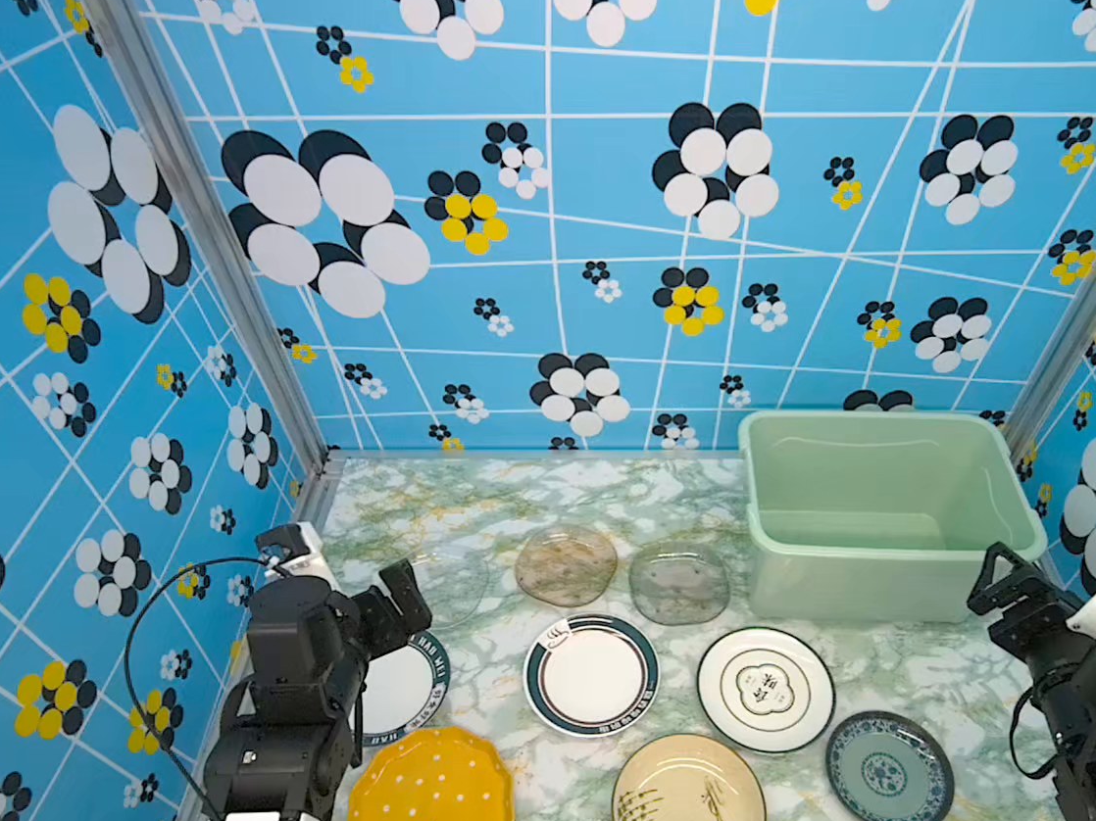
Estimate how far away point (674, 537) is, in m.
1.12
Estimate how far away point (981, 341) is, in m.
1.10
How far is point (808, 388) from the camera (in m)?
1.17
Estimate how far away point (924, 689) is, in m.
0.96
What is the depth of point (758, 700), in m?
0.94
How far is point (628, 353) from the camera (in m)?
1.12
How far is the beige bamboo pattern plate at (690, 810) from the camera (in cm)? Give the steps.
Edges: (612, 810), (767, 810)
Actual span ≈ 17.9 cm
Span in pixels = 767 - 612 = 155 px
Focal length ≈ 720 px
Distance from the camera = focal length * actual span / span in pixels = 720 * 17.9 / 155 = 83.1 cm
